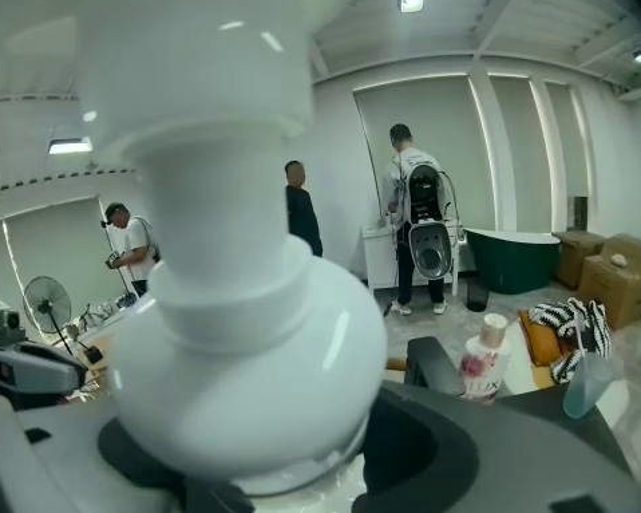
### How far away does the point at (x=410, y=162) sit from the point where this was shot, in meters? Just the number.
1.50

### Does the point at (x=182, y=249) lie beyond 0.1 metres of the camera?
no

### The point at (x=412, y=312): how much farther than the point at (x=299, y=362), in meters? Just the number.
1.80

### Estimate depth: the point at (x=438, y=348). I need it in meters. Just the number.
0.22

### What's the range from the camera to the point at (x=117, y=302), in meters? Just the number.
2.39

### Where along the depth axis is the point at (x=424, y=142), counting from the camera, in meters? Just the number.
2.22

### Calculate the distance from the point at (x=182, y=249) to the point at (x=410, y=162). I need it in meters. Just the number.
1.78

